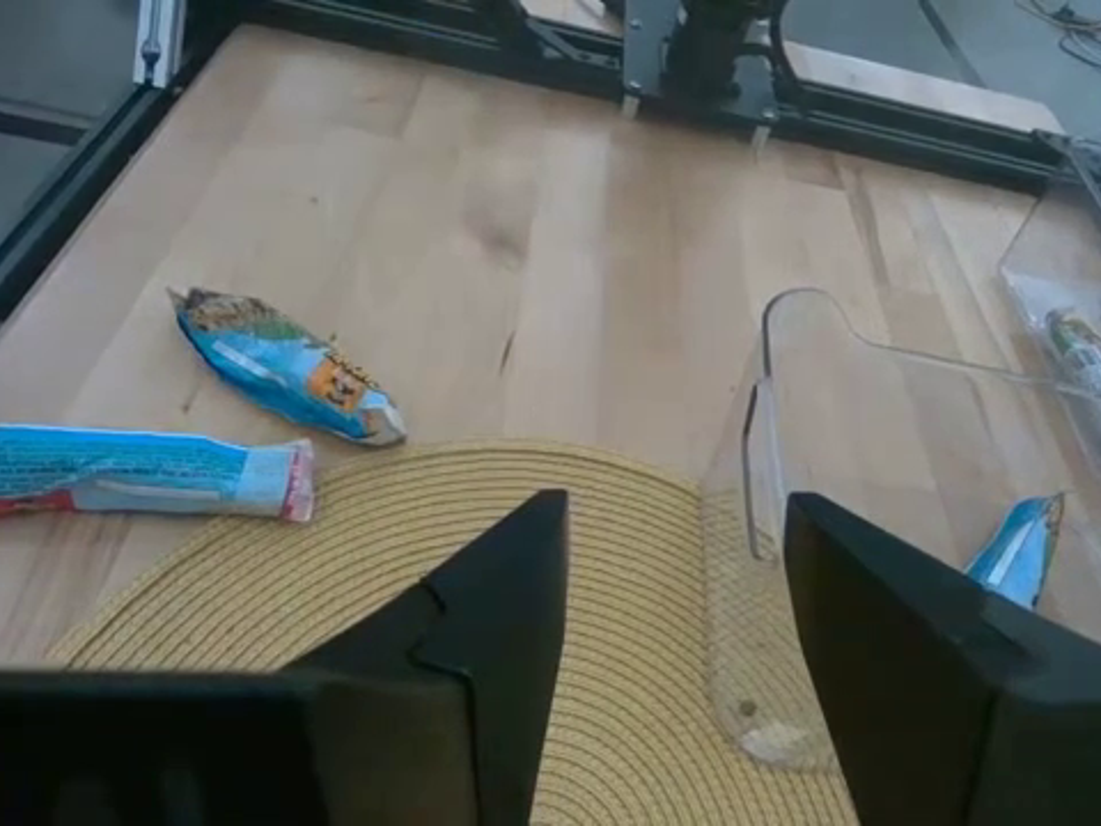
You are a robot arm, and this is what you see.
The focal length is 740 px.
the snack wrapper seen at (x=267, y=354), width

Approximately 3.8 centimetres

what is distance of the snack wrapper seen at (x=267, y=354) to the camera

Approximately 33.5 centimetres

Measure the snack wrapper seen at (x=267, y=354) for me, longest side.

Approximately 13.0 centimetres

